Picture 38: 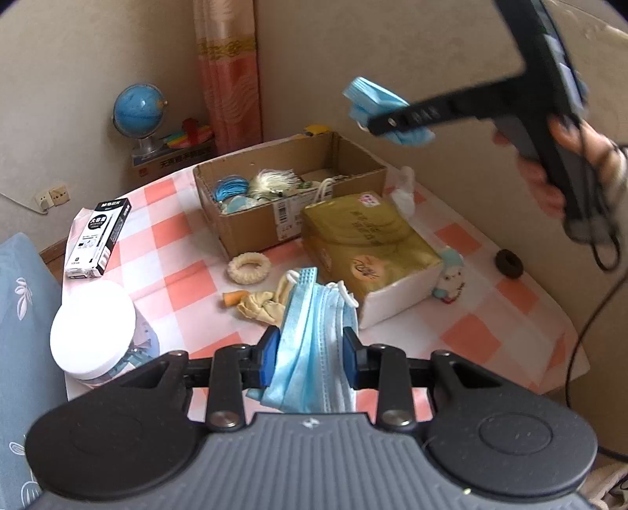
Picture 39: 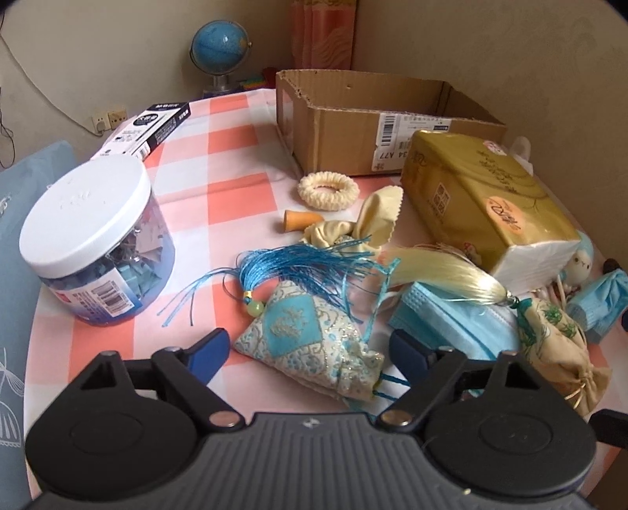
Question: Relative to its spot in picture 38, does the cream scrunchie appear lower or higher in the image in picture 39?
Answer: Higher

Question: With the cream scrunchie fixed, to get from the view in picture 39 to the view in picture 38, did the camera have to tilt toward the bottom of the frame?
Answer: No

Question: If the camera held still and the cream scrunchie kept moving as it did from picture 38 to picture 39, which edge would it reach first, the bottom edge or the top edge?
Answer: The top edge

